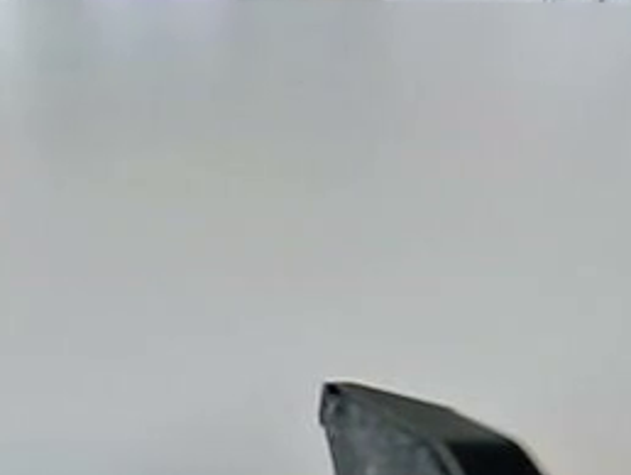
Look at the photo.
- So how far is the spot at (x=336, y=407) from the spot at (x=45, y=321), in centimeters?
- Roughly 9.3 cm.
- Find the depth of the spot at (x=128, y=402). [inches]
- Roughly 5.8 in.
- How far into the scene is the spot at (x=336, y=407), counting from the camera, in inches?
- Roughly 4.2 in.
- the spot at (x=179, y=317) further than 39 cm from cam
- No.
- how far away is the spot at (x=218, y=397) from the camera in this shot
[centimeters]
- Roughly 15.4 cm.
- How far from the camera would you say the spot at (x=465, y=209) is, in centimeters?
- Roughly 25.6 cm.
